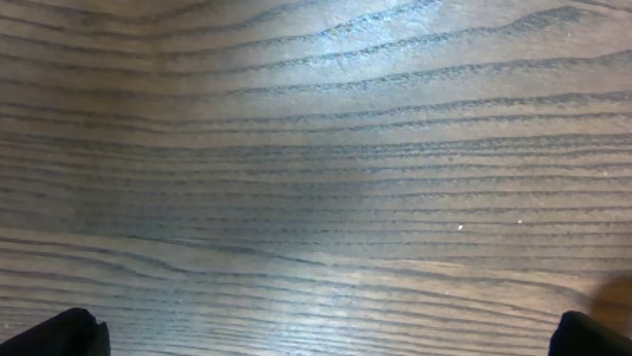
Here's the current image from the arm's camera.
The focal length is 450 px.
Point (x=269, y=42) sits 17.3 cm from the camera.
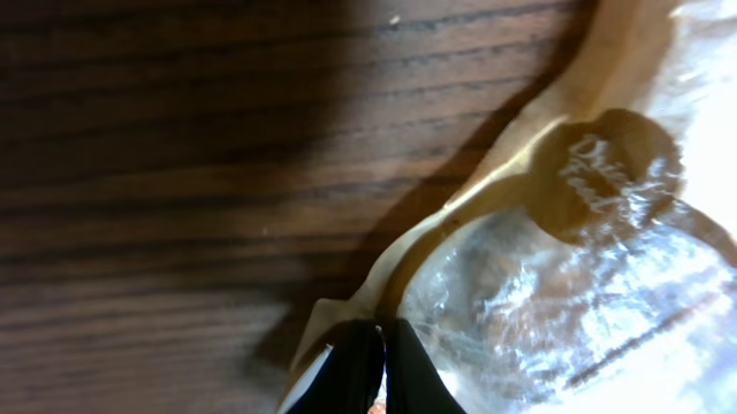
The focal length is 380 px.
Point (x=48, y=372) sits 8.6 cm from the camera.
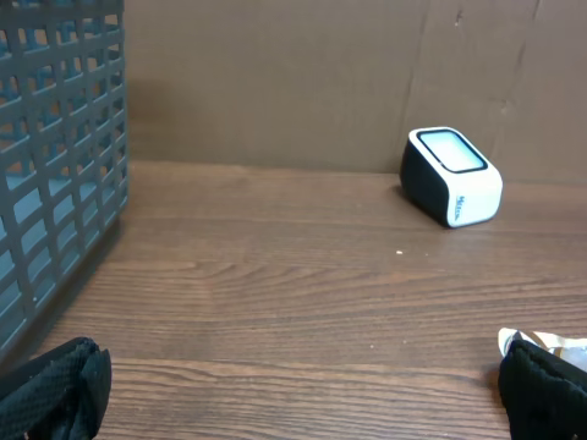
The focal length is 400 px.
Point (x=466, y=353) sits 31.9 cm from the camera.
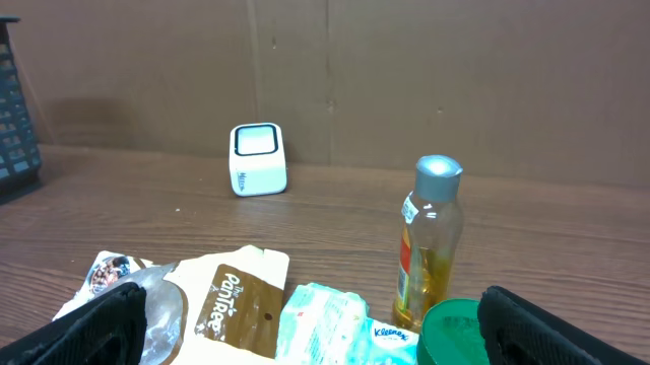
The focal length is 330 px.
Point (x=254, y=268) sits 31.4 cm from the camera.
